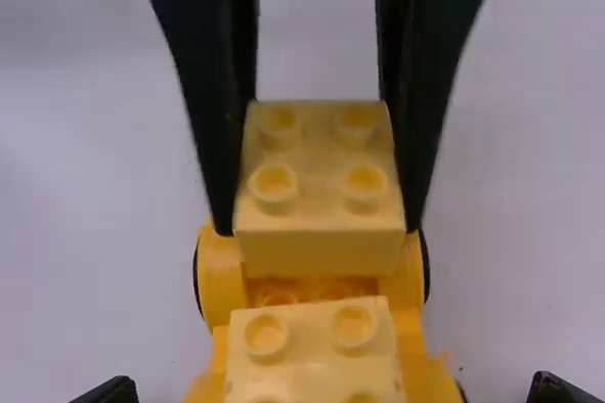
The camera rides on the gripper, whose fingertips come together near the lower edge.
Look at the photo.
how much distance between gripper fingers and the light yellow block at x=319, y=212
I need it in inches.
approx. 1.8 in
